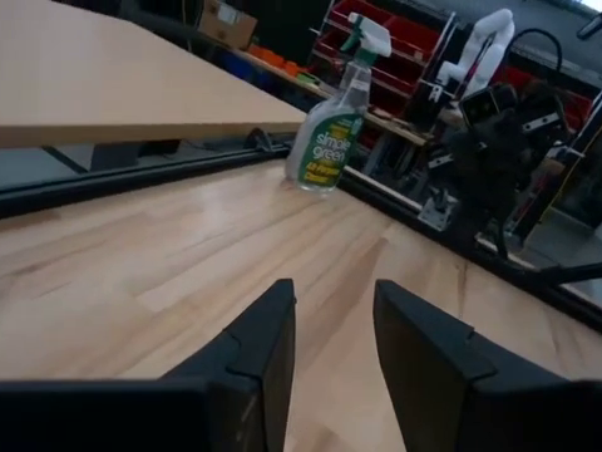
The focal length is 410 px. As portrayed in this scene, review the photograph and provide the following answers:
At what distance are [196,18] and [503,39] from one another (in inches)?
86.00

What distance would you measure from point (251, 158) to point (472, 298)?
416mm

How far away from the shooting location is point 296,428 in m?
0.27

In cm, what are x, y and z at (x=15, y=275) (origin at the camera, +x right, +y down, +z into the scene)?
(-20.5, 3.6, 29.1)

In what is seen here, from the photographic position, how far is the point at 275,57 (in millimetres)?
3049

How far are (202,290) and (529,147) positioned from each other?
1.449 feet

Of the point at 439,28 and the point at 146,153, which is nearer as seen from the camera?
the point at 146,153

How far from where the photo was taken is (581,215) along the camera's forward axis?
4501 millimetres

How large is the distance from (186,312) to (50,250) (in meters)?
0.12

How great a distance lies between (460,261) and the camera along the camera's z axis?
701 mm

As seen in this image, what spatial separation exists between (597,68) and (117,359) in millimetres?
5233

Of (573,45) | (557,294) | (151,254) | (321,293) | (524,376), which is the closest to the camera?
(524,376)

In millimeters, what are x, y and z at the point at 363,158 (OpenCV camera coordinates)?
(548, -592, 3590)

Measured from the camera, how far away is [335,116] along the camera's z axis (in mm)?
661

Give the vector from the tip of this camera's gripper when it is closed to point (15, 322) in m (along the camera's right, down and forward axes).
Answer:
(-0.194, 0.041, 0.150)

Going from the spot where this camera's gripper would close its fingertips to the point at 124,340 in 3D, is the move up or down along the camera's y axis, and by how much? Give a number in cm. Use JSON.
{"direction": "down", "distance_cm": 5.9}

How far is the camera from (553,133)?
0.50m

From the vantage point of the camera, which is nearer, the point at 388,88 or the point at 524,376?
the point at 524,376

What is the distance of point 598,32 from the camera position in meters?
4.03

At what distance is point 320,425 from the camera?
0.28 metres

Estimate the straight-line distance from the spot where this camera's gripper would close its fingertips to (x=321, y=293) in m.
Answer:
0.33

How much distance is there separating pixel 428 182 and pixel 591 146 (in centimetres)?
477.9

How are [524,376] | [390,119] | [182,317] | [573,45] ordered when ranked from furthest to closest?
1. [573,45]
2. [390,119]
3. [182,317]
4. [524,376]

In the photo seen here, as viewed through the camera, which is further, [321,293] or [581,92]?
[581,92]

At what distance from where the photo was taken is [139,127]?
548 millimetres

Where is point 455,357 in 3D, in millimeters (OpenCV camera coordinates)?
(25, 21, 65)

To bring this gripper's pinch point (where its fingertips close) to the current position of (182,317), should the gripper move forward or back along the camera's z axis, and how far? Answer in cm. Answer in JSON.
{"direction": "forward", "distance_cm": 21.3}
